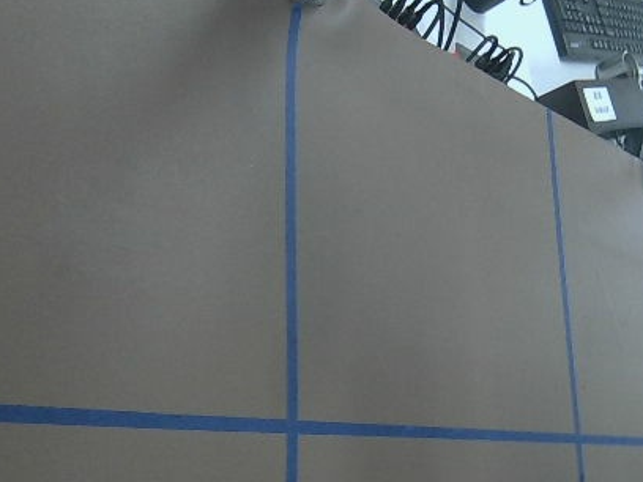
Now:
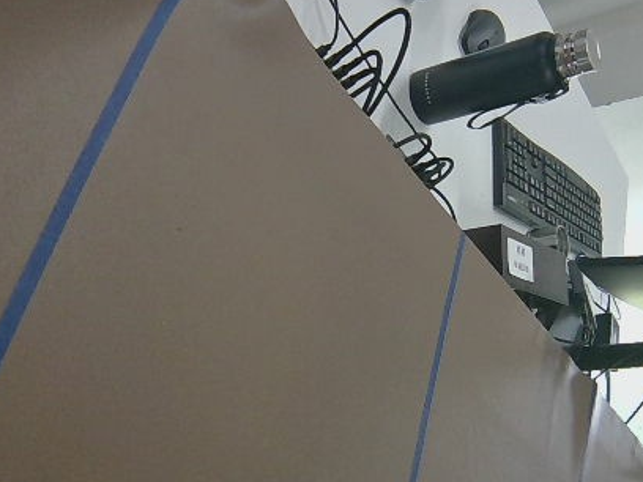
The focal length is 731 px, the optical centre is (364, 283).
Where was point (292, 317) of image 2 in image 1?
[448, 240]
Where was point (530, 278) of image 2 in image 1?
[612, 116]
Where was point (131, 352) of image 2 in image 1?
[361, 309]
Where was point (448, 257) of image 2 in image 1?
[542, 138]
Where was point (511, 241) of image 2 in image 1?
[587, 91]
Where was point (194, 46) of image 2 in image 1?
[318, 69]
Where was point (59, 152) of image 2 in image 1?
[273, 195]
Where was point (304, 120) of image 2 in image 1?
[406, 83]
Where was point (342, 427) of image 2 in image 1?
[507, 306]
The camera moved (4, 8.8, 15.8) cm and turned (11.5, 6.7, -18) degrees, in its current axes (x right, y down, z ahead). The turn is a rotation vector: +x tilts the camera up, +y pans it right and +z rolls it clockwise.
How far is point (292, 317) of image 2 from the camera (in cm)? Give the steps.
Same point in image 1: (448, 240)
Lens distortion: small
Corrected for the turn = (448, 240) rotated by (-11.5, -6.7, 18) degrees = (350, 400)
Parallax in y = 400 - 317 = 83 px
Pixels from centre = 400 - 283 = 117 px
Depth = (focal length × move down - pixels from centre × move ahead) / parallax = (731 × 8.8 - 117 × 15.8) / 83 = (6432.8 - 1848.6) / 83 = 4584.2 / 83 = 55.2 cm
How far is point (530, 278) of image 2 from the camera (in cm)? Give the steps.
Same point in image 1: (612, 116)
Lens distortion: small
Corrected for the turn = (612, 116) rotated by (-11.5, -6.7, 18) degrees = (533, 333)
Parallax in y = 333 - 278 = 55 px
Pixels from centre = 333 - 283 = 50 px
Depth = (focal length × move down - pixels from centre × move ahead) / parallax = (731 × 8.8 - 50 × 15.8) / 55 = (6432.8 - 790) / 55 = 5642.8 / 55 = 102.6 cm
